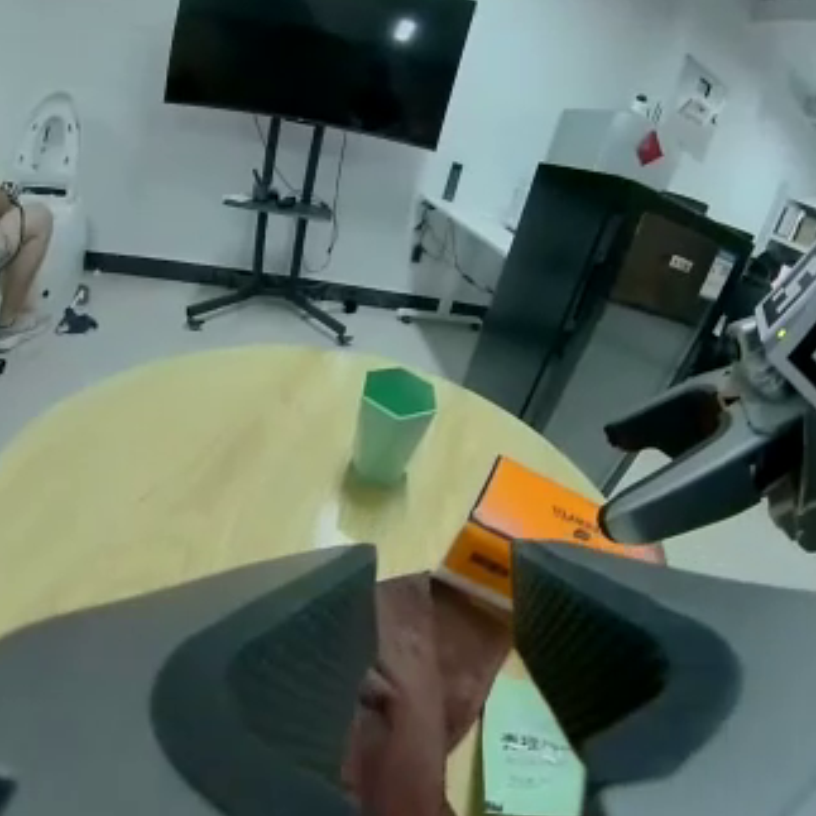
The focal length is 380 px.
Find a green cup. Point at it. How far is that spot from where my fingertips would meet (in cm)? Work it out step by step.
Where the fingertips would meet: pixel (474, 533), depth ~ 11.0 cm
Green cup: pixel (387, 458), depth ~ 36.6 cm
Forward = object depth - fingertip depth = 36.6 - 11.0 = 25.6 cm
Right of the fingertips ~ -6.7 cm
Down from the fingertips ~ 4.6 cm
Total distance = sqrt(forward**2 + right**2 + down**2) = sqrt(25.6**2 + (-6.7)**2 + 4.6**2) = 26.9 cm
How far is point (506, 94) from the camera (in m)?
2.570
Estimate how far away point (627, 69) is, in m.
2.640
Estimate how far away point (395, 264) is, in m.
3.041
